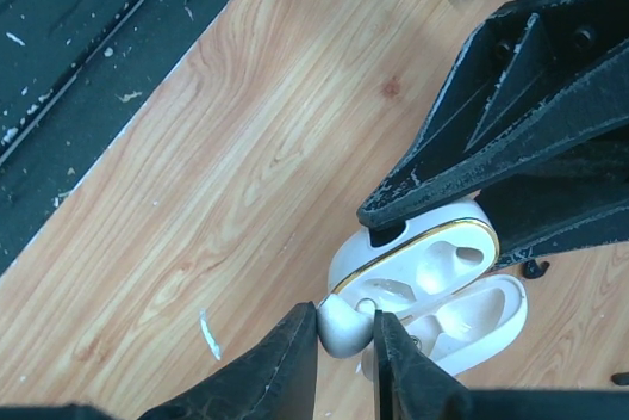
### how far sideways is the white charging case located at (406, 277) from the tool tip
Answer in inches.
Right: 0.7 inches

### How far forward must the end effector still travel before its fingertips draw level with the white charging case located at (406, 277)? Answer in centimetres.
0.7 centimetres

